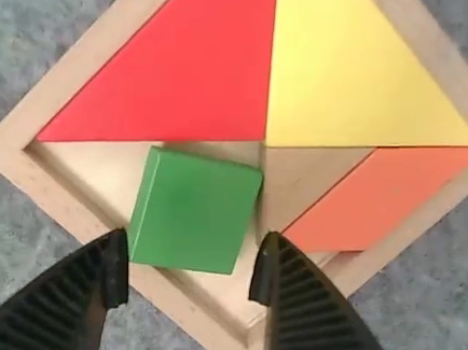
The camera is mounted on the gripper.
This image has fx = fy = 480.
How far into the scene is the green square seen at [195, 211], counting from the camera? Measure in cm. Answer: Roughly 15.2 centimetres.
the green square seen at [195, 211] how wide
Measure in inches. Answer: Roughly 1.4 inches.
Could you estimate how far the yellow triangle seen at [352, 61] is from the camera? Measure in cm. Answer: It's about 14.3 centimetres away.
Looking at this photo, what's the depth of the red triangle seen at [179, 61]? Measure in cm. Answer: The red triangle seen at [179, 61] sits about 13.9 centimetres away.
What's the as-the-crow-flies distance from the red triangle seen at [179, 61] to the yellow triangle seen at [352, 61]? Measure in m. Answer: Roughly 0.051 metres in a straight line.
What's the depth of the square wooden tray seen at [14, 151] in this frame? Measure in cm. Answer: It's roughly 14.4 centimetres from the lens.
